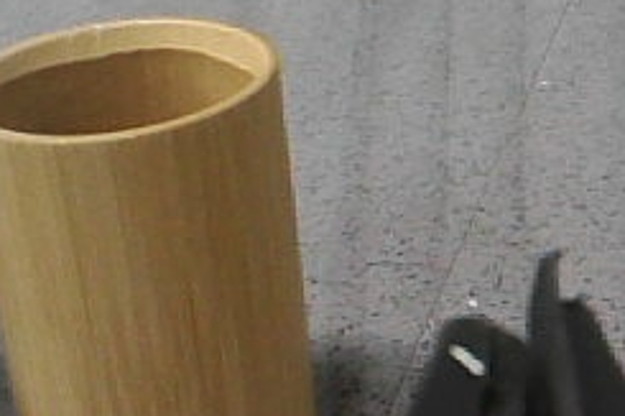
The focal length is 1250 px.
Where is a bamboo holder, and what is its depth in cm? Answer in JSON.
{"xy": [128, 151], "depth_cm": 29.5}
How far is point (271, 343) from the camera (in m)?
0.336
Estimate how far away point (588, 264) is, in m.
0.475
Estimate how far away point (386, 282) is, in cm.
47.0
